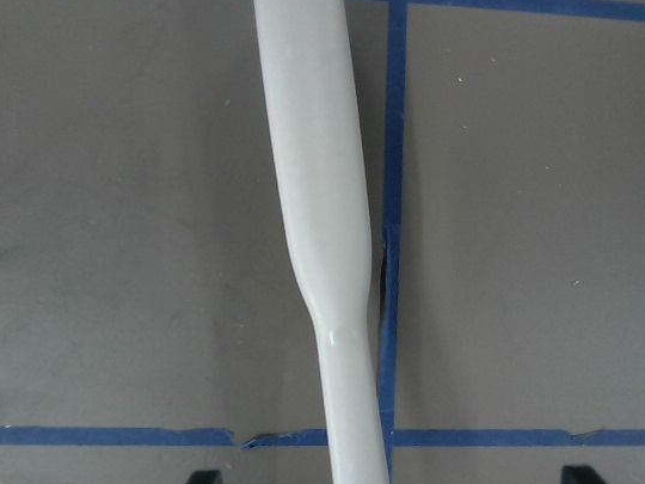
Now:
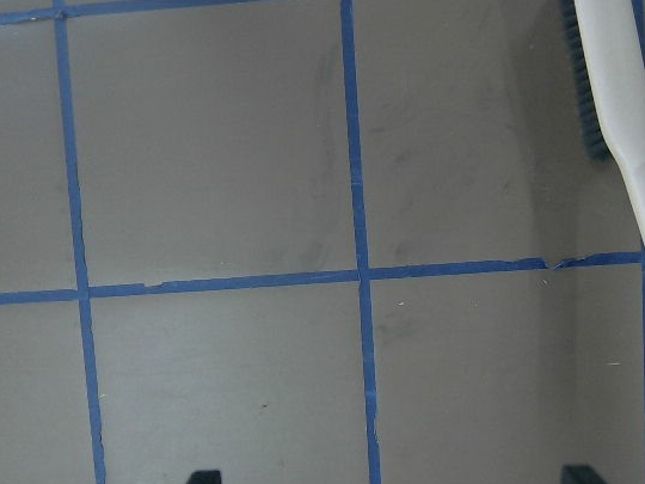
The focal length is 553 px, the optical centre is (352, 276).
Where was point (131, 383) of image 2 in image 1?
out of view
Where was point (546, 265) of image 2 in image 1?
[231, 441]
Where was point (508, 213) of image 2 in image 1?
[176, 357]
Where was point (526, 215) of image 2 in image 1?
[204, 363]
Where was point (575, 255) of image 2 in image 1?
[276, 429]
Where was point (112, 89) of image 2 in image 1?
out of view
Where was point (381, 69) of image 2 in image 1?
out of view
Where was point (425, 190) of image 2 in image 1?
[43, 310]
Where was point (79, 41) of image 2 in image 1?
out of view
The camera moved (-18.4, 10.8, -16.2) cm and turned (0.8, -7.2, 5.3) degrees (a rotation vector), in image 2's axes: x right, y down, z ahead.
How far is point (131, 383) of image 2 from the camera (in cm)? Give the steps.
In image 1: out of view, so can't triangulate
Estimated depth ≈ 49.0 cm
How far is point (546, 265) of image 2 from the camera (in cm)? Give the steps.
In image 1: (231, 441)
Lens distortion: small
With the camera's turn undone = (231, 441) rotated by (-0.8, 7.2, -5.3) degrees = (318, 454)
Parallax in x = 318 − 546 = -228 px
Pixels from centre = 318 − 352 = -34 px
Depth = (focal length × move right − pixels from centre × move ahead) / parallax = (553 × (-18.4) − (-34) × (-16.2)) / (-228) = (-10175.2 − 550.8) / (-228) = -10726 / (-228) = 47.0 cm
